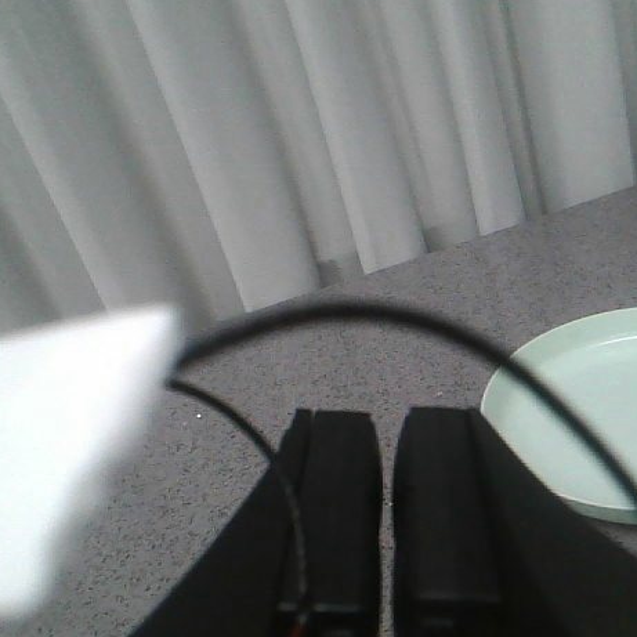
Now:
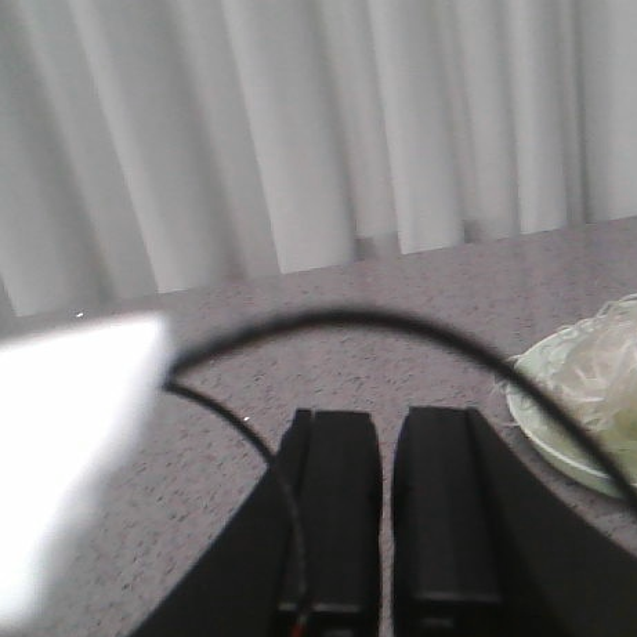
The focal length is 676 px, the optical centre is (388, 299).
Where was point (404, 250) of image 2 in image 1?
[366, 269]
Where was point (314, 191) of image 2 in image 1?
[266, 224]
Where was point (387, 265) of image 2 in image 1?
[352, 288]
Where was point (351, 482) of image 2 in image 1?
on the gripper
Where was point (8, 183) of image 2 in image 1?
out of view
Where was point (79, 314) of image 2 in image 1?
hidden
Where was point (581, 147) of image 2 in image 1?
[526, 139]
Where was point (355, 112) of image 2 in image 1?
[296, 138]
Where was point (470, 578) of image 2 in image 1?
on the gripper
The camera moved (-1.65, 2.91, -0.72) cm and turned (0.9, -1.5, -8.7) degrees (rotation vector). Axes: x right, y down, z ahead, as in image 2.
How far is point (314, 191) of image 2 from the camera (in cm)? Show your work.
Match in image 1: (266, 224)
Lens distortion: small
With the camera's turn undone = (266, 224) rotated by (-0.9, 1.5, 8.7) degrees = (296, 219)
Shift in y = 219 − 191 = 28 px
Pixels from centre = 219 − 299 = -80 px
Depth = (focal length × move down − pixels from centre × move ahead) / shift = (676 × 2.91 − (-80) × (-0.72)) / 28 = (1967.16 − 57.6) / 28 = 1909.56 / 28 = 68.2 cm
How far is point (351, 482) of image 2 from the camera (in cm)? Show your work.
Match in image 1: it moves with the camera, so can't triangulate
Depth by eye ≈ 9.3 cm
